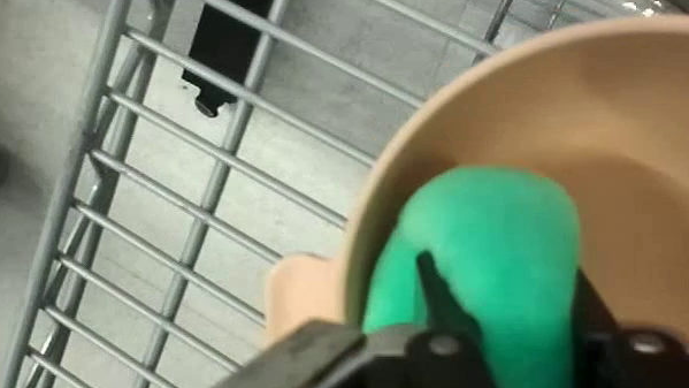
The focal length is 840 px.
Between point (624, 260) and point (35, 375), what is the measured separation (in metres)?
0.218

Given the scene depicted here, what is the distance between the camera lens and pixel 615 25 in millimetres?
147

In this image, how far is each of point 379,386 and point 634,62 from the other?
80mm

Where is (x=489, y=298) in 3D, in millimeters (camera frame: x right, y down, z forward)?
(25, 18, 146)

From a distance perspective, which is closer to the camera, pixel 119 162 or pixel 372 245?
pixel 372 245

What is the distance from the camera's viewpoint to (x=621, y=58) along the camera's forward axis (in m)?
0.155

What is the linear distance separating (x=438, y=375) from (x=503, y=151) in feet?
0.258

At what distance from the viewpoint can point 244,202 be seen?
1.089 meters

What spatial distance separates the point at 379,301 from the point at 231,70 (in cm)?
81.8

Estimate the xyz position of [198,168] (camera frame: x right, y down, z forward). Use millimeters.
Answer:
(-188, -32, 1092)

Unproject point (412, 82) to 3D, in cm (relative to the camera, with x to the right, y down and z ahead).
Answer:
(7.8, -12.7, 96.8)

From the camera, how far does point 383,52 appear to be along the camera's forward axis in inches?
38.27

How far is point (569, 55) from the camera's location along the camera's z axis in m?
0.155

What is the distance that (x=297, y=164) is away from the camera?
1.048m

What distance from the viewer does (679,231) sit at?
7.33 inches

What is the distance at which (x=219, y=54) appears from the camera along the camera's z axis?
3.170ft

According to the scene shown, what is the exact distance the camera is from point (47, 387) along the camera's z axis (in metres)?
0.320

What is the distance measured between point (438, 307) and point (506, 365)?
0.023m
